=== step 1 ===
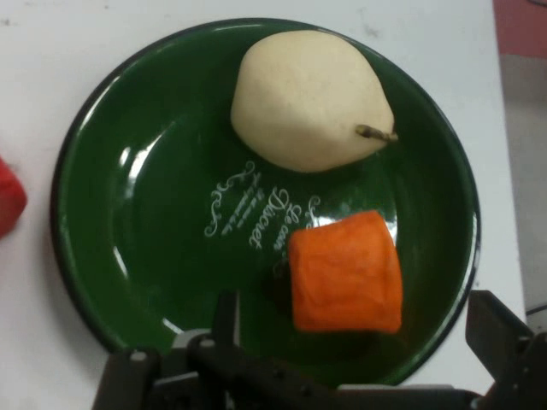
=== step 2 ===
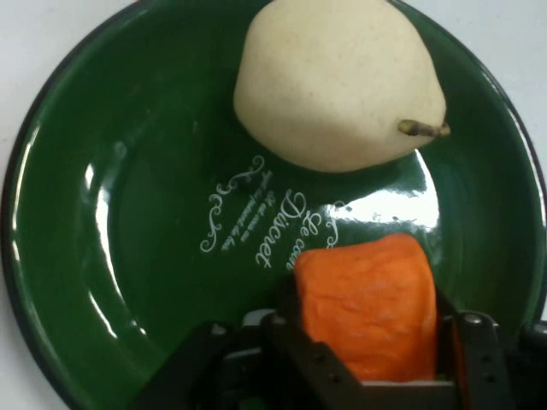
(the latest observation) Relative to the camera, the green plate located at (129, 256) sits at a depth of 22.6 centimetres.
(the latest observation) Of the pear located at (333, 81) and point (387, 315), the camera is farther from the pear located at (333, 81).
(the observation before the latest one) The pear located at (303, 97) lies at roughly 25.9 centimetres from the camera.
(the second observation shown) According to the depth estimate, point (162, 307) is 22.3 centimetres from the camera.
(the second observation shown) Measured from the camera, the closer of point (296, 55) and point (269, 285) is point (296, 55).
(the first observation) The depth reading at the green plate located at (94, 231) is 26.5 centimetres.
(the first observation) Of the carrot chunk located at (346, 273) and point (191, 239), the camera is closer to the carrot chunk located at (346, 273).
